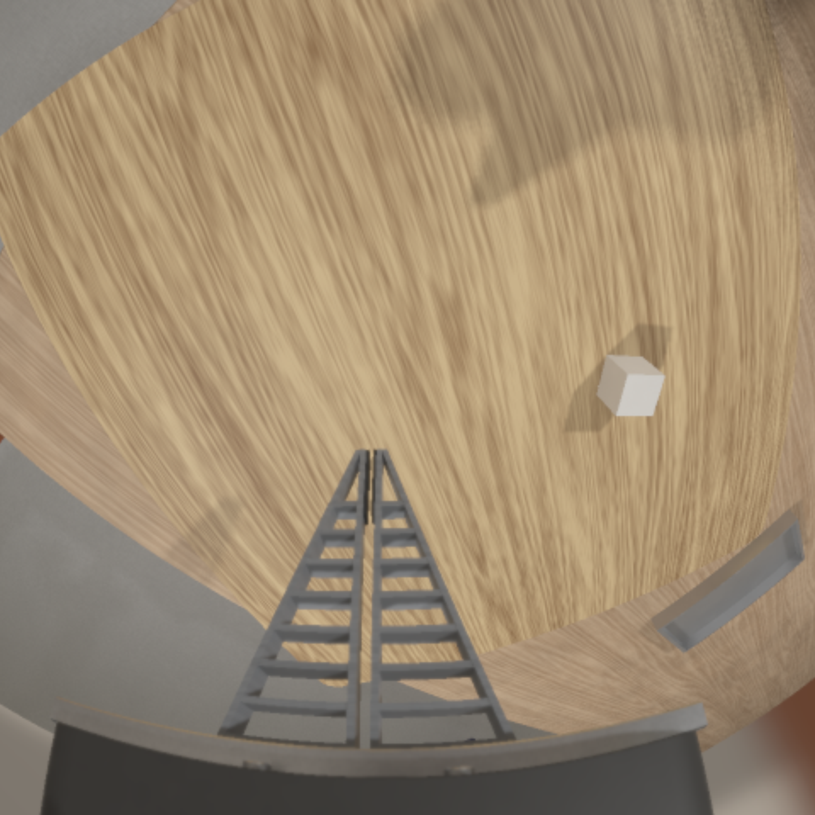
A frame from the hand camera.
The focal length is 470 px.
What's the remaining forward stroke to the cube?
6.2 cm.
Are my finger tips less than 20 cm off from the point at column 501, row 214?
Yes.
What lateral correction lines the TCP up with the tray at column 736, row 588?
Right: 32.2 cm.
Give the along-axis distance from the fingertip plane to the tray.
4.7 cm.
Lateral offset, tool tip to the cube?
Right: 11.4 cm.
